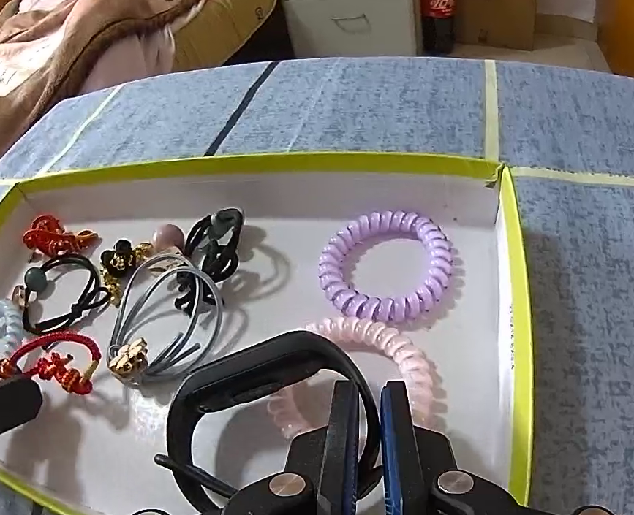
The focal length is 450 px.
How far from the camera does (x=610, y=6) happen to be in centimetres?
101.5

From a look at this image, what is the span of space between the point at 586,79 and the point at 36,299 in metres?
0.35

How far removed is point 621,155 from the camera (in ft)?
0.62

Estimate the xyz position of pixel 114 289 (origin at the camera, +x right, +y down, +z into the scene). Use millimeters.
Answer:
(-93, 14, 192)

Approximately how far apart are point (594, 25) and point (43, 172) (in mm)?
1730

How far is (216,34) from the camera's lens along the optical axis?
983mm

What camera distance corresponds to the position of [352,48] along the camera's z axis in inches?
49.31

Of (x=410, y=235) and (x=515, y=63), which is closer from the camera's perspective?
(x=410, y=235)

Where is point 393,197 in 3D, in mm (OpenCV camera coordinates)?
(31, -25, 181)

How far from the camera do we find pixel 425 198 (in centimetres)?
17.6

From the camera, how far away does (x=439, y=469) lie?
0.08 meters

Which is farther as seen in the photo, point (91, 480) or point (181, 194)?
point (181, 194)

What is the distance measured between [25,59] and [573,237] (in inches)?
49.50

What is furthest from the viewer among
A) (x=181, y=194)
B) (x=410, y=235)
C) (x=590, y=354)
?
(x=181, y=194)

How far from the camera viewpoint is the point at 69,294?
0.20m

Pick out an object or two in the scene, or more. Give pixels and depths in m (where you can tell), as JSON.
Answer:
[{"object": "bed", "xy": [2, 33]}, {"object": "black wristband", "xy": [251, 384], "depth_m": 0.128}, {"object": "purple spiral tie", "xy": [386, 264]}, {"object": "pink spiral hair tie", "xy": [390, 348]}]

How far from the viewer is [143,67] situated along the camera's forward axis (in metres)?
0.74

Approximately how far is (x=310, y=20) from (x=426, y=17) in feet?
1.17
